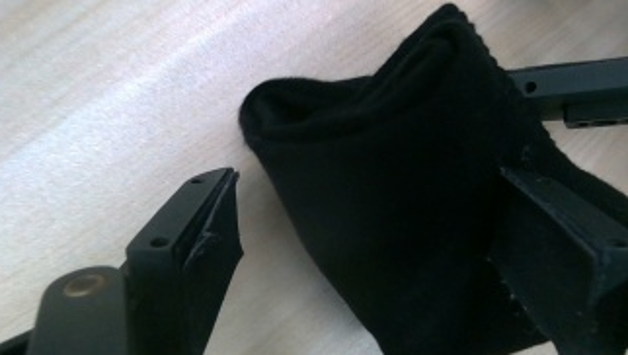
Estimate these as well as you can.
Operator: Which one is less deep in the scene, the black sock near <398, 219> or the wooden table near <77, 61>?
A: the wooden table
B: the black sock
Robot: B: the black sock
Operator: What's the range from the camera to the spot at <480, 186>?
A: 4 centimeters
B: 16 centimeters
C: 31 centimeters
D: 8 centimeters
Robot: D: 8 centimeters
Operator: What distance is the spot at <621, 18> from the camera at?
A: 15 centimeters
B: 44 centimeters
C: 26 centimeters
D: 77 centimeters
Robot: A: 15 centimeters
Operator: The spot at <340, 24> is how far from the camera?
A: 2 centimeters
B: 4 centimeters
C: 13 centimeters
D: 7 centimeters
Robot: C: 13 centimeters
